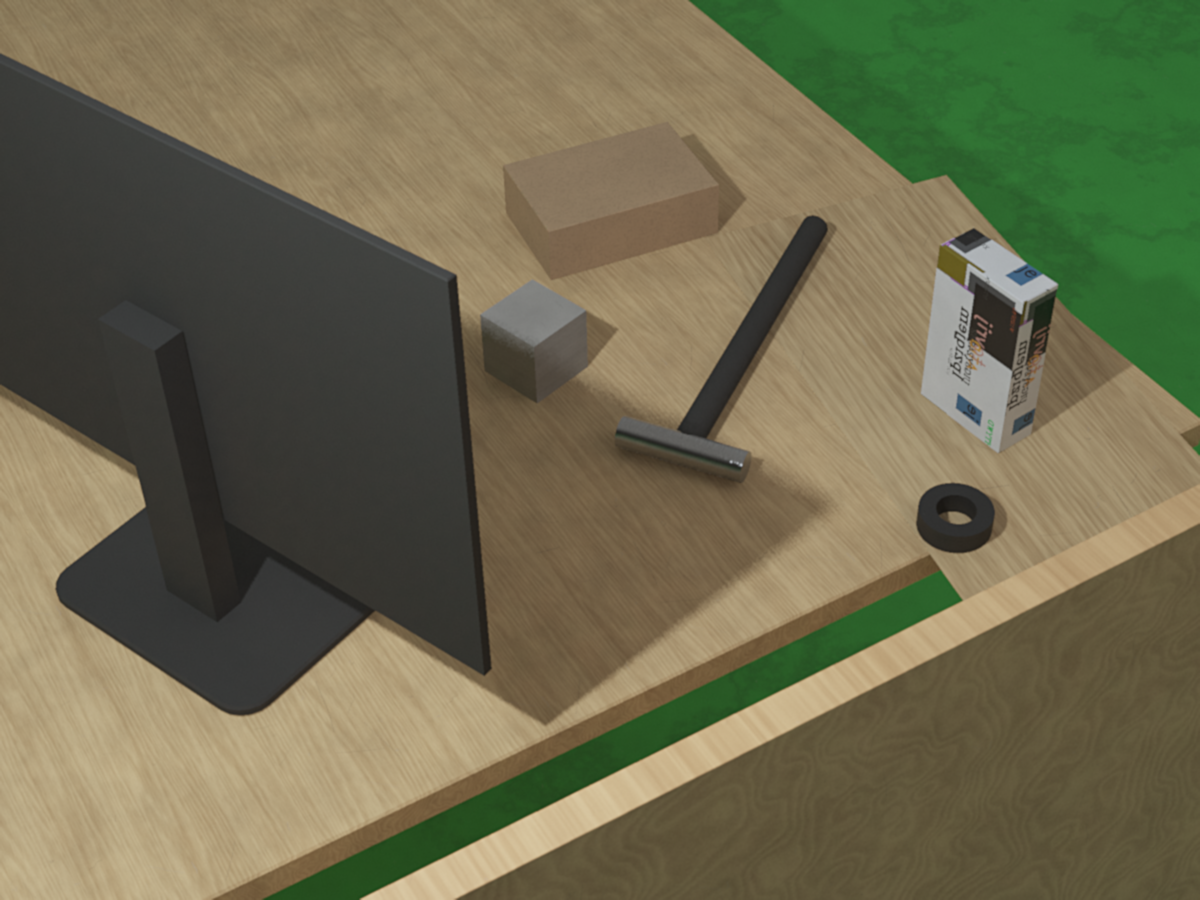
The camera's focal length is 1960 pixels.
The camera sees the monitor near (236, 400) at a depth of 1.32 meters.
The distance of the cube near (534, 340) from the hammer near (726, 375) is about 0.16 meters.
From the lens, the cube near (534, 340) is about 1.63 meters away.
